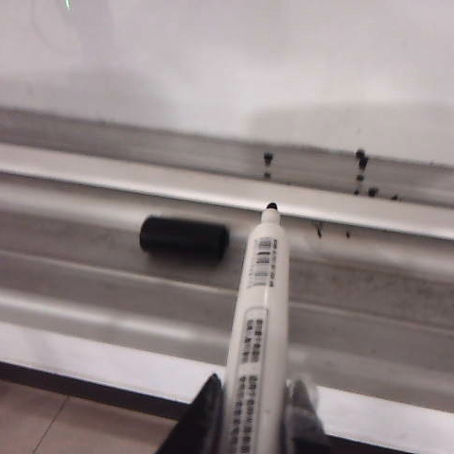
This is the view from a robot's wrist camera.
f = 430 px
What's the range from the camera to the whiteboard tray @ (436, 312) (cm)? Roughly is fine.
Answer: 15
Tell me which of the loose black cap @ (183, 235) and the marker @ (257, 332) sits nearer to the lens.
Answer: marker
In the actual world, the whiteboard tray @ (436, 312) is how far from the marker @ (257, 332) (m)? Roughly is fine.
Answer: 0.07
